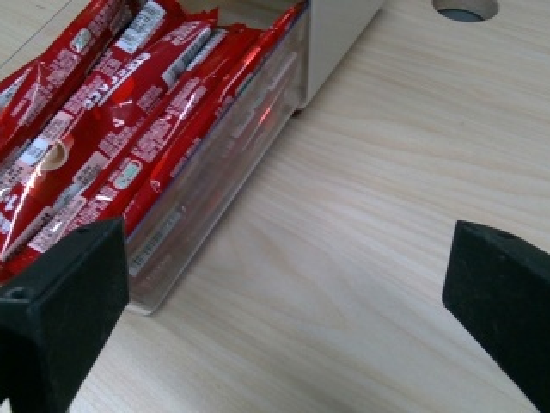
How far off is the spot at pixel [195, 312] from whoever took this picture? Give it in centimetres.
18.0 cm
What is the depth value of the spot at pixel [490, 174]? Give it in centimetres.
22.0 cm
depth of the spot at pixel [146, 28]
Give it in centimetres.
18.9 cm
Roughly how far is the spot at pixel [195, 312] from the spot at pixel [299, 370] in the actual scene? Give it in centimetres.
5.6 cm
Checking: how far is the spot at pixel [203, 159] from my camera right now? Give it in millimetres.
155 mm
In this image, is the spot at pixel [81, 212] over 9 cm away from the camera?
yep
